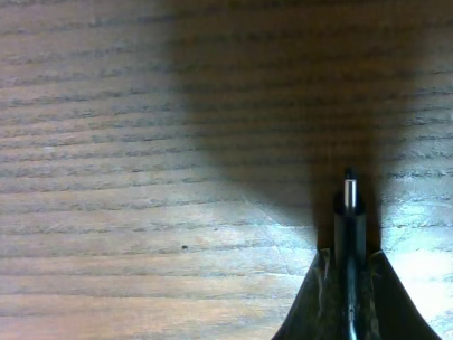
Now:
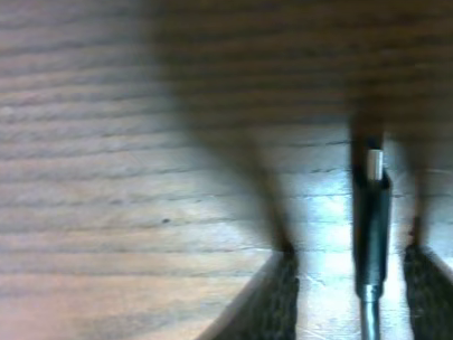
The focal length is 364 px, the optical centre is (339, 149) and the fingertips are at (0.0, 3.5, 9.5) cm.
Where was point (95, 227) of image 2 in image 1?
[119, 252]
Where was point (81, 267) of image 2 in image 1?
[102, 289]
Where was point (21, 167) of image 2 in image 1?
[56, 198]
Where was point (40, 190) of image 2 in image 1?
[71, 219]
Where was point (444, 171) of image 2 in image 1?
[442, 204]
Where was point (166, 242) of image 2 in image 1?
[183, 266]
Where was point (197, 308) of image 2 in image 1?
[209, 328]
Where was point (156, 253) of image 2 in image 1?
[173, 276]
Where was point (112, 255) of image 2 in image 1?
[132, 278]
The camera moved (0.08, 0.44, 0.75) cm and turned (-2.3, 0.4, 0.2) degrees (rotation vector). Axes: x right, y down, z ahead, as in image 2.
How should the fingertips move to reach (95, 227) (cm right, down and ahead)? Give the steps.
Match in image 1: (119, 252)
Lens distortion: small
With the camera's turn undone = (119, 252) rotated by (2.3, -0.4, -0.2) degrees = (118, 238)
Parallax in x = 118 - 95 = 23 px
Pixels from centre = 118 - 339 = -221 px
Depth = (focal length * move right - pixels from centre * move ahead) / parallax = (364 * 0.08 - (-221) * 0.75) / 23 = (29.12 - (-165.75)) / 23 = 194.87 / 23 = 8.5 cm
Right of the camera = (x - centre x) * depth / focal length = (95 - 339) * 8.5 / 364 = -5.7 cm
Down from the camera = (y - centre y) * depth / focal length = (227 - 149) * 8.5 / 364 = 1.8 cm
Offset = (right, down, depth) - fingertips = (-5.7, 1.8, 8.5) - (0.0, 3.5, 9.5) = (-5.7, -1.7, -1.0) cm
Would the fingertips close on that exact spot? no
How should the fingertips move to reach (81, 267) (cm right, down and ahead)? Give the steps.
Match in image 1: (102, 289)
Lens distortion: small
With the camera's turn undone = (102, 289) rotated by (2.3, -0.4, -0.2) degrees = (102, 274)
Parallax in x = 102 - 81 = 21 px
Pixels from centre = 102 - 339 = -237 px
Depth = (focal length * move right - pixels from centre * move ahead) / parallax = (364 * 0.08 - (-237) * 0.75) / 21 = (29.12 - (-177.75)) / 21 = 206.87 / 21 = 9.9 cm
Right of the camera: about -7.1 cm
Down from the camera: about 3.3 cm
Offset = (right, down, depth) - fingertips = (-7.1, 3.3, 9.9) - (0.0, 3.5, 9.5) = (-7.1, -0.2, 0.4) cm
Would the fingertips close on that exact spot? no
